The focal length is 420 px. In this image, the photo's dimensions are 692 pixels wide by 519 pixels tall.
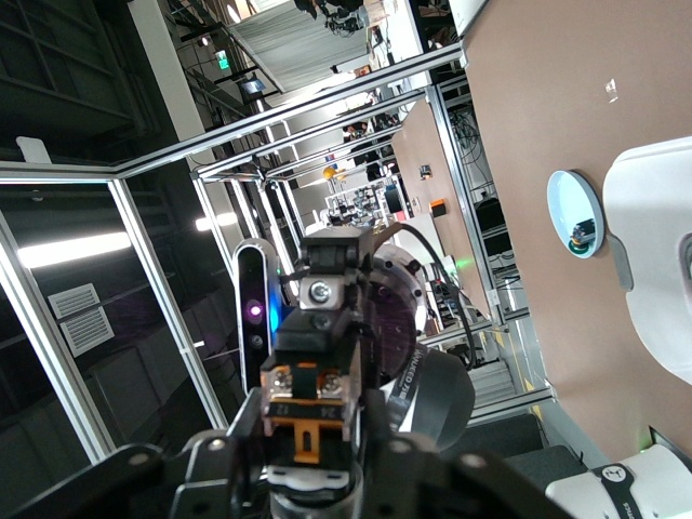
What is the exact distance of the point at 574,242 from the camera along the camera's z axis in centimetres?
84.8

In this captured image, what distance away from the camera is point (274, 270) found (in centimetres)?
24.2

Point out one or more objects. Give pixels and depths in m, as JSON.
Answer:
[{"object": "orange switch", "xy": [310, 415], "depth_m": 0.124}]

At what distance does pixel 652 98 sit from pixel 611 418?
79.8cm

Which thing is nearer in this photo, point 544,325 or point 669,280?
point 669,280

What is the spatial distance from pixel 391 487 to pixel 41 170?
129.6 centimetres

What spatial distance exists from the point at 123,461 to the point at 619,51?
29.25 inches

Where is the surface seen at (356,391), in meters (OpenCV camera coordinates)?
(0.003, 0.045, 0.145)

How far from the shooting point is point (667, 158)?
341 mm

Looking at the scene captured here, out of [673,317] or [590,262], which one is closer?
[673,317]

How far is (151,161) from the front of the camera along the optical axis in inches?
53.05

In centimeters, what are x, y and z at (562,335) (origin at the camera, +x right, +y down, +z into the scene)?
(60.7, 21.2, 118.0)

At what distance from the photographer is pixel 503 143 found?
1.17 metres

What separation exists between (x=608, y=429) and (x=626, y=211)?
2.929 feet

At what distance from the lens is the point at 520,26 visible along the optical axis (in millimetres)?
853

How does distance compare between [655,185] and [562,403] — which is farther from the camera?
[562,403]

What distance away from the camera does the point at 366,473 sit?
0.12 meters

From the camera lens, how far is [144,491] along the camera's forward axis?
0.10 m
